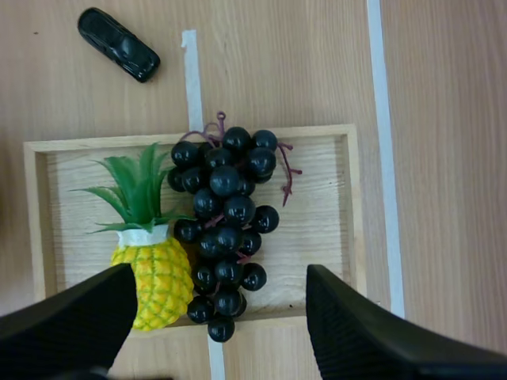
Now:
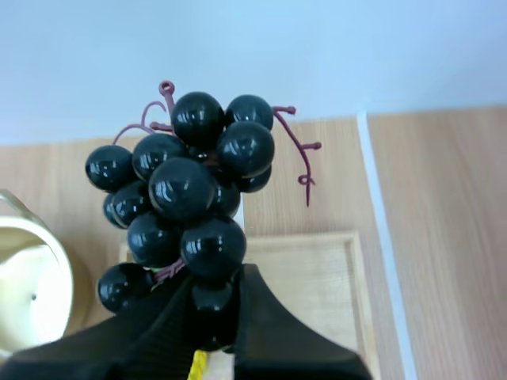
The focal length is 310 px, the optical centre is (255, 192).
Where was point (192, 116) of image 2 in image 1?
moved
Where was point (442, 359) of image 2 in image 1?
[432, 271]
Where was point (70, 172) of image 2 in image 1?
out of view
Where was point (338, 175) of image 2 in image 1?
[332, 47]
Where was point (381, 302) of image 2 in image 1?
[373, 211]
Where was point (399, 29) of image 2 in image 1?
out of view
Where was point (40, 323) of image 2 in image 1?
out of view
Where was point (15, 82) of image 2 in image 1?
out of view
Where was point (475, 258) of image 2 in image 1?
[487, 159]
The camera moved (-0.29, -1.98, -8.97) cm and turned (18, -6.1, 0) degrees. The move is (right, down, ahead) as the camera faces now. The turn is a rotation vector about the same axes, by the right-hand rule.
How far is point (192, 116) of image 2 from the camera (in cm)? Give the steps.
Match in image 1: it moved, so can't triangulate
Estimated depth ≈ 11.3 cm
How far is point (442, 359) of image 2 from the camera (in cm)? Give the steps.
Match in image 1: (432, 271)
Lens distortion: small
Without the rotation = (432, 271) rotated by (-18, 6.1, 0) degrees = (512, 400)
Parallax in x = 512 - 442 = 70 px
Pixels from centre = 512 - 255 = 257 px
Depth = (focal length × move right - pixels from centre × move ahead) / parallax = (310 × (-0.29) - 257 × (-8.97)) / 70 = (-89.9 - (-2305.29)) / 70 = 2215.39 / 70 = 31.6 cm
